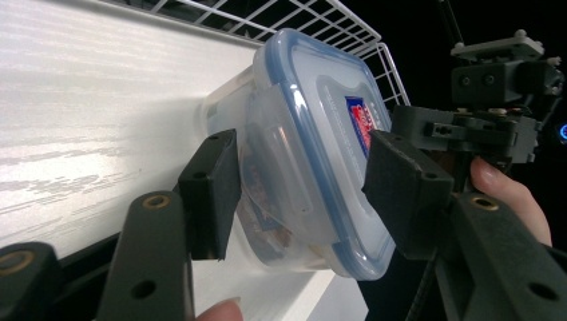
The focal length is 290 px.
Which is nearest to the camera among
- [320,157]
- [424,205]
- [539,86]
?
[424,205]

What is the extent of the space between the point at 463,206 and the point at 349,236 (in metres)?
0.050

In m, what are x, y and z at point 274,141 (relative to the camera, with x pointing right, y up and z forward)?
(-0.004, 0.008, 0.118)

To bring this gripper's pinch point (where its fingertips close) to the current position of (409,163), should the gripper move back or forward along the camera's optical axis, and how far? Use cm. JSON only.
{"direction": "back", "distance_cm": 2.5}

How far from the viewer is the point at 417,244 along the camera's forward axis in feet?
0.268

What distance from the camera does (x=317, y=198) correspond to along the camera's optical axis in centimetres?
11.1

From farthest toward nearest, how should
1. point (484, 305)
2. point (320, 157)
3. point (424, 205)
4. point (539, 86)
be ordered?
point (539, 86)
point (320, 157)
point (424, 205)
point (484, 305)

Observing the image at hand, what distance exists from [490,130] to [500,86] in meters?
0.061

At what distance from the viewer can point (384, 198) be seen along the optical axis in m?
0.095

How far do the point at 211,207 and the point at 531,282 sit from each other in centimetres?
7.0

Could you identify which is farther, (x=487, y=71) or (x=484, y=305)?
(x=487, y=71)

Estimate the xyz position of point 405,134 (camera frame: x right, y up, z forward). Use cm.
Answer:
(6.9, 1.5, 16.3)

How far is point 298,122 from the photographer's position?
107 mm

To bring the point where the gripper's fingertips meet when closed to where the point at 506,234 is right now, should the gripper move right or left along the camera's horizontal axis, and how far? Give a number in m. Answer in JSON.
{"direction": "right", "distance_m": 0.042}

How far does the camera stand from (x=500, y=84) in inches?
8.24

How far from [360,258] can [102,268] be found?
0.089 meters

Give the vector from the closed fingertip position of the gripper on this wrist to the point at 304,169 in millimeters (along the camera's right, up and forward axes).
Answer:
(3, -8, 2)

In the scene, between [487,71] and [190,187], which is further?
[487,71]

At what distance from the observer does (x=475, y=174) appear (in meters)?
0.194

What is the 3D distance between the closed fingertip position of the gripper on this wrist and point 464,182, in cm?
15.6

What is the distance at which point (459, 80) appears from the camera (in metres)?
0.240

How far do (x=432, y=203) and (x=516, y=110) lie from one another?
194 mm

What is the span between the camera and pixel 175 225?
0.065m

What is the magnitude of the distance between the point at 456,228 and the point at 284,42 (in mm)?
92

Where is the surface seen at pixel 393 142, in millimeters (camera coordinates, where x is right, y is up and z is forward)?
(37, 6, 97)

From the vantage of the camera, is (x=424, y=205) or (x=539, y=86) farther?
(x=539, y=86)

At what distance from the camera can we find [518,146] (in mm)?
174
